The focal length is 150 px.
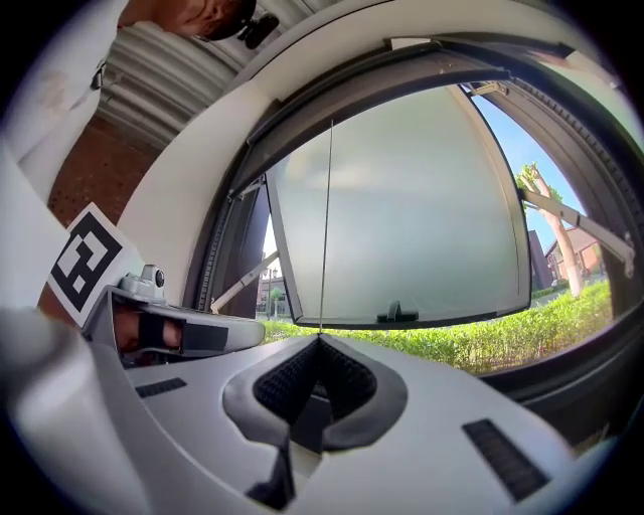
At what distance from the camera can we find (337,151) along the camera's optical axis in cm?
47.0

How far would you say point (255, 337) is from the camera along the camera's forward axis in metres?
0.121

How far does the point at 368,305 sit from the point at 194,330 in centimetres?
45.6

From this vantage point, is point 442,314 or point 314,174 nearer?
point 442,314

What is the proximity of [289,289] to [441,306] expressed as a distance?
51.9 cm

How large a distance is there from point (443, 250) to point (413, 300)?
160 millimetres

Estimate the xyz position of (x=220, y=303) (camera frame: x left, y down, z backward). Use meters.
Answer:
(0.287, 0.126, -0.378)

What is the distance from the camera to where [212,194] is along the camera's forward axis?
0.457 meters

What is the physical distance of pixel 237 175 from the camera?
1.587 ft

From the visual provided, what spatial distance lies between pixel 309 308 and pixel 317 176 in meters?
0.504

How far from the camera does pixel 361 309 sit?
1.546 ft

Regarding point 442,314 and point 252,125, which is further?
point 252,125

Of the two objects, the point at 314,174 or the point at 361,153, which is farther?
the point at 314,174

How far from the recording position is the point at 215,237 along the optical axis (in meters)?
0.390

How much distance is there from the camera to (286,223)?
0.610 m

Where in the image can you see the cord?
(326, 231)

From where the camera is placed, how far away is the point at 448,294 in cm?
33.9

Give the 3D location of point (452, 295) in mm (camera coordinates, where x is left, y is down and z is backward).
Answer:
(-354, 99, -333)
